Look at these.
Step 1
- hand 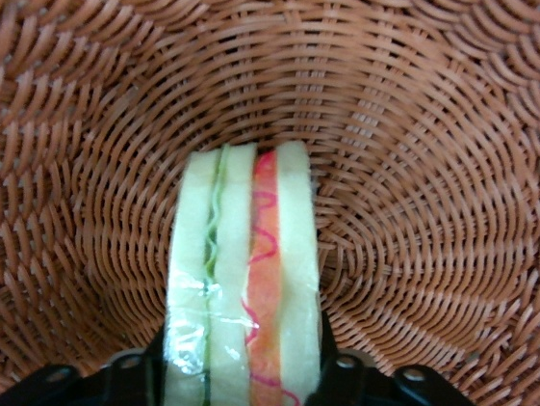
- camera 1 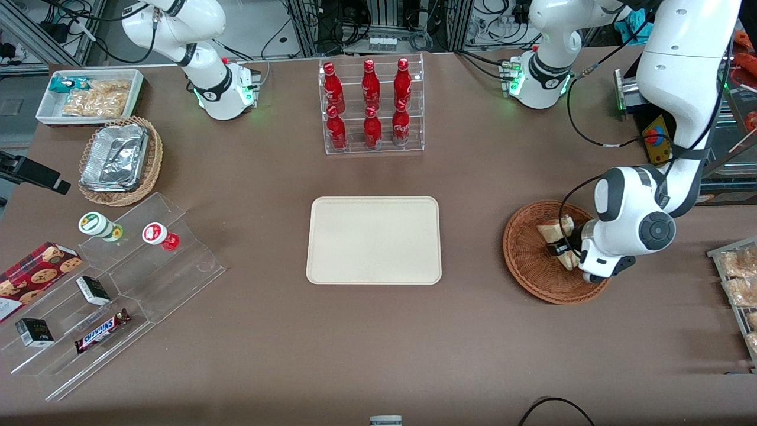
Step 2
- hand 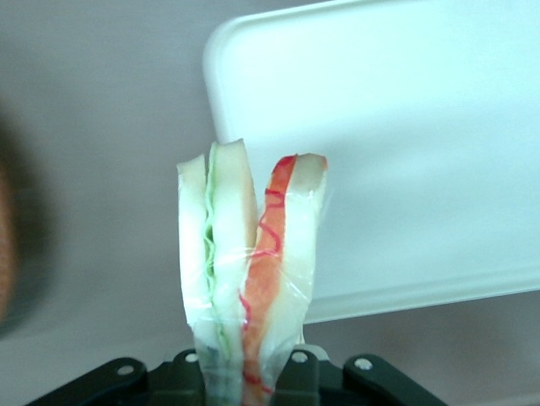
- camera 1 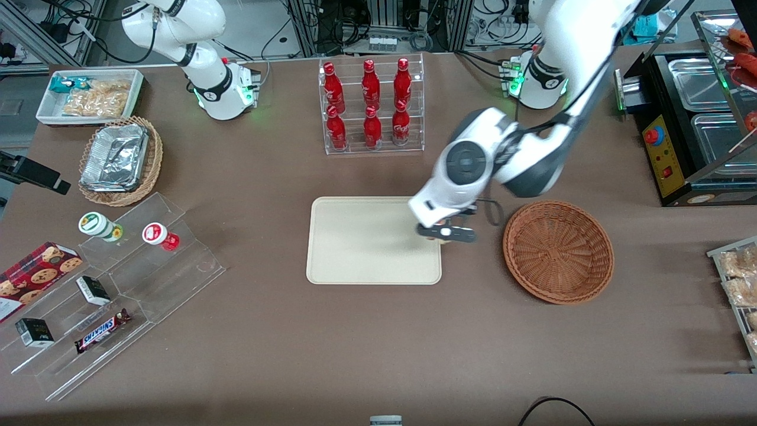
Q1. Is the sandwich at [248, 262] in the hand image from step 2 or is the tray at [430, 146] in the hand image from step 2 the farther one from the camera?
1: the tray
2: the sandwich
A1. 1: the tray

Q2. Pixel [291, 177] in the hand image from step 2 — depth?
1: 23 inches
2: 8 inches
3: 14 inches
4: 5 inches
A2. 4: 5 inches

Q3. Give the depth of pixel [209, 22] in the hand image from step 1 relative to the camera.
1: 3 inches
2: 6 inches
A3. 2: 6 inches

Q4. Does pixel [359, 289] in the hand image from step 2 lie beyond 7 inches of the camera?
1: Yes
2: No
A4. 1: Yes

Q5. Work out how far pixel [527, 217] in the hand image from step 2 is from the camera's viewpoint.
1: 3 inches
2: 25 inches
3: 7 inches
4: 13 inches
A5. 4: 13 inches

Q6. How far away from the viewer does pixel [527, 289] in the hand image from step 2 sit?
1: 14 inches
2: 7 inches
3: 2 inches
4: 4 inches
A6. 1: 14 inches

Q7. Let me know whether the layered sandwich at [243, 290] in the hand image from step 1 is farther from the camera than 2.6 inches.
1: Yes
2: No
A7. 1: Yes

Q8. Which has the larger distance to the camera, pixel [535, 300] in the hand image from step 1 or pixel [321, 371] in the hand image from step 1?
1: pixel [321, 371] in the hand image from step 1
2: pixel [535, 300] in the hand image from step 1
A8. 2: pixel [535, 300] in the hand image from step 1

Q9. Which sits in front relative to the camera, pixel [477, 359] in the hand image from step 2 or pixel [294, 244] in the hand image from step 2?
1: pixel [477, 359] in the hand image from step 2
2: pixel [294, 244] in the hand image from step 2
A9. 2: pixel [294, 244] in the hand image from step 2

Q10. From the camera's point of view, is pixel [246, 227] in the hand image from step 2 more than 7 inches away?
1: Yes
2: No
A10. 2: No

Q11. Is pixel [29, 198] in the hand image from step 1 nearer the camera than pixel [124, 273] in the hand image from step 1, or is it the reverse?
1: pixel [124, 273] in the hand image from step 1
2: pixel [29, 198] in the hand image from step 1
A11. 2: pixel [29, 198] in the hand image from step 1

